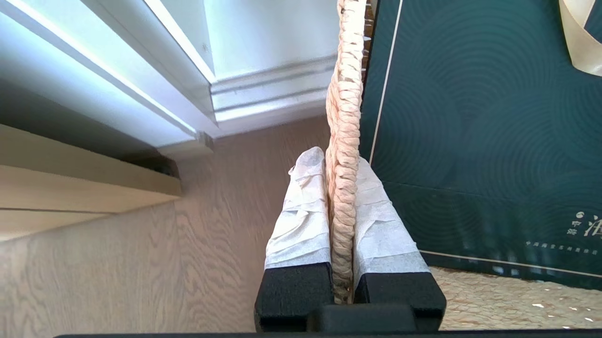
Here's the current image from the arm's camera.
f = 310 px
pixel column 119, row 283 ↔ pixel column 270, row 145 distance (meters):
0.486
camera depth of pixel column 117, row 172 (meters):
0.515
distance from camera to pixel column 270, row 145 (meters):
0.763
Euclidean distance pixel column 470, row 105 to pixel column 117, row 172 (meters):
0.535
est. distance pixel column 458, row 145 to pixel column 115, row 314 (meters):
0.830
